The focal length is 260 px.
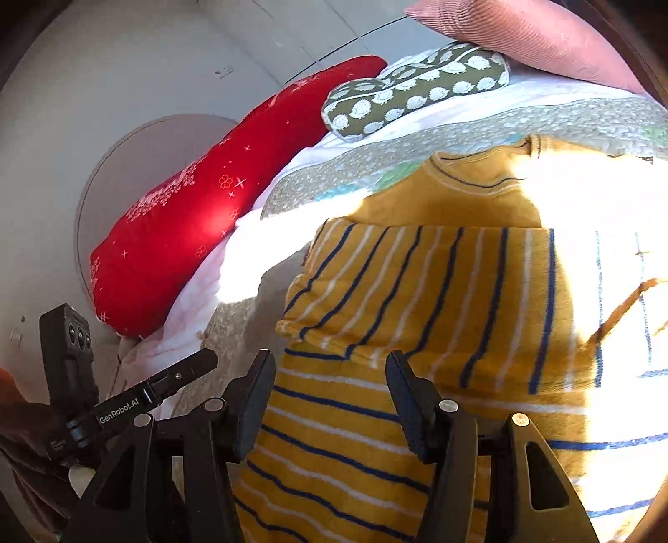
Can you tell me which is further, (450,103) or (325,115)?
(325,115)

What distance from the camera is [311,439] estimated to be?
0.575ft

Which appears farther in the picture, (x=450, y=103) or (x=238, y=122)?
(x=238, y=122)

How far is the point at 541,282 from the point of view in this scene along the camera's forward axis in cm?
12.9

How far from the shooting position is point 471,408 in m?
0.123

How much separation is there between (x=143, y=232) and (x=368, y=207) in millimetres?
549

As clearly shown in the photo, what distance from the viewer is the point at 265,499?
6.19 inches

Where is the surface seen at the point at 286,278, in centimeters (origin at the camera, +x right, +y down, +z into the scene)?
(-5.7, -1.2, 33.5)

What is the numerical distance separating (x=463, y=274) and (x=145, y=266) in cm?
64.3

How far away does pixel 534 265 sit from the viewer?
138mm

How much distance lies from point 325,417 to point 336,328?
75mm

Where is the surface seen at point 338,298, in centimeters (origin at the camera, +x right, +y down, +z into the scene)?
(0.8, 0.9, 23.3)

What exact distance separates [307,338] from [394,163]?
26.2 centimetres

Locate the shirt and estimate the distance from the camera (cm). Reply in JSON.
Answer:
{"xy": [439, 293], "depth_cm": 17.7}

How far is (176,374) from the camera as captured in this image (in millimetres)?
155

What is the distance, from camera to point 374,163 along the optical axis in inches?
13.63

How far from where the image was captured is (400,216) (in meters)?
0.251

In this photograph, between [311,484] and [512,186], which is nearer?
[311,484]
